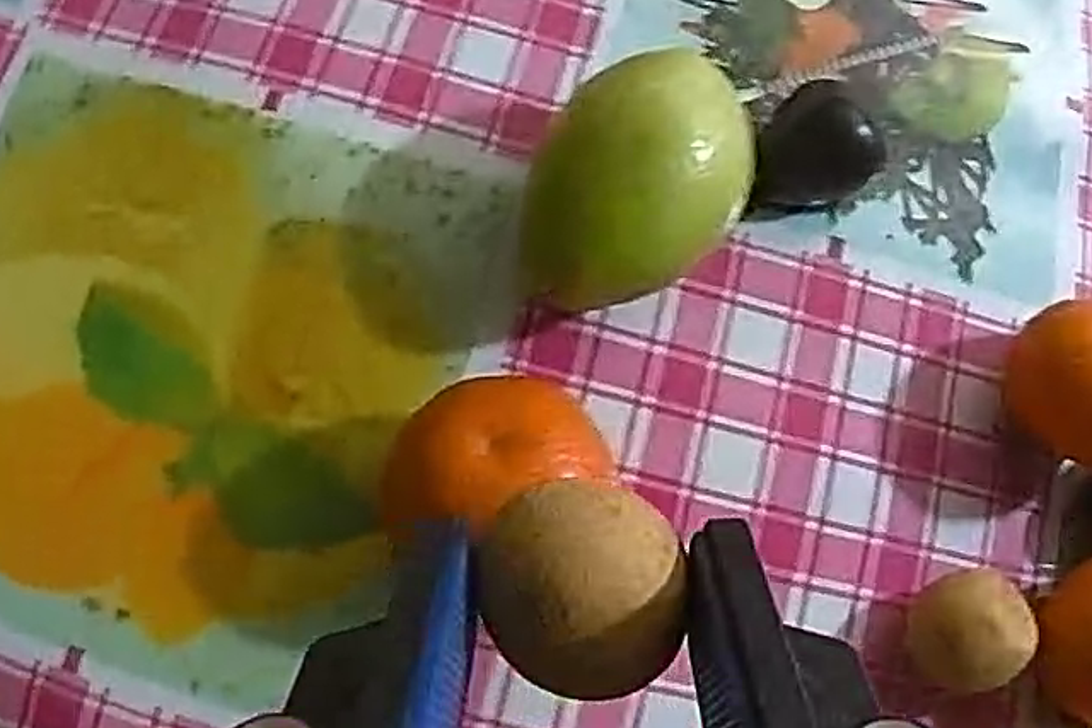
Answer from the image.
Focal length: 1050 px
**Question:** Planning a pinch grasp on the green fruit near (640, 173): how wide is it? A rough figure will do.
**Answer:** 37 mm

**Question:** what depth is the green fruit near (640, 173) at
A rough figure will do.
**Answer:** 183 mm

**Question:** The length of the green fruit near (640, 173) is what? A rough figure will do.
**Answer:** 53 mm

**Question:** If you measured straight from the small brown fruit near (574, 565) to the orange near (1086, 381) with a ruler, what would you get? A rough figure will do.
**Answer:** 129 mm

